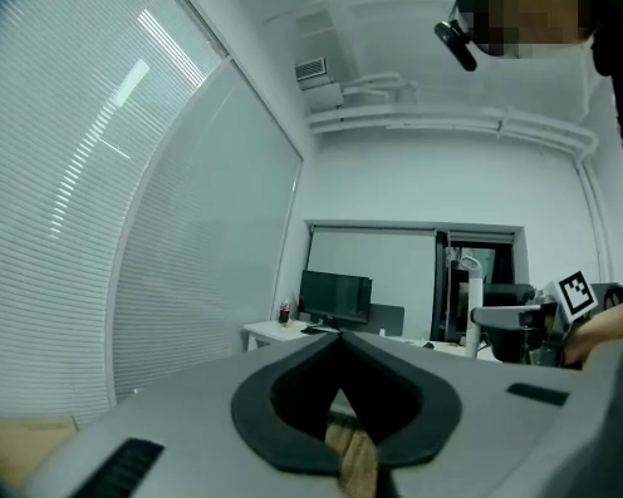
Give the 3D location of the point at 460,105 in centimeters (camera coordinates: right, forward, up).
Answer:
(132.9, 115.5, 134.6)

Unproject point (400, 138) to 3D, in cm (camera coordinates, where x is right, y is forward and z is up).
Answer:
(97.6, 180.4, 127.0)

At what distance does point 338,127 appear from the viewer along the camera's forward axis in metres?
1.825

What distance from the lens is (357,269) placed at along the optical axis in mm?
1771

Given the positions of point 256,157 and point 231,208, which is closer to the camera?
point 231,208

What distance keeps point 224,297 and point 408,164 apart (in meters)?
2.017

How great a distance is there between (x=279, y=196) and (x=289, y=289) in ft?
2.820

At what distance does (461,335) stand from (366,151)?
79.85 inches

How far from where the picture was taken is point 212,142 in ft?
3.160

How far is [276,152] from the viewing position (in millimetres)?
1498

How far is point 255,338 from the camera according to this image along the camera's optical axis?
1.215 m

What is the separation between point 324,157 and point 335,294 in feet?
5.255

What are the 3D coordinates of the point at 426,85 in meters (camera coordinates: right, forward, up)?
(1.209, 1.442, 1.832)

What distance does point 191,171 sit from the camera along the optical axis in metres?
0.883

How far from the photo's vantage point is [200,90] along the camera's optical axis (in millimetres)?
797

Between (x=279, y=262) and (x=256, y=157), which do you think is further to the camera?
(x=279, y=262)

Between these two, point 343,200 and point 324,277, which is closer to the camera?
point 324,277

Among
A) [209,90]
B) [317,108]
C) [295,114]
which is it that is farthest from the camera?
[317,108]

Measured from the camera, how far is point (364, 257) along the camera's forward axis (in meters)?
1.771

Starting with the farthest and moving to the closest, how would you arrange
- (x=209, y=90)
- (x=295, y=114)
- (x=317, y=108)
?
(x=317, y=108) → (x=295, y=114) → (x=209, y=90)

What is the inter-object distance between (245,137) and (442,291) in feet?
6.734

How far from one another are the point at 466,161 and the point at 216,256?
2.360m

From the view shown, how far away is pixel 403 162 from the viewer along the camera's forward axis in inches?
67.32
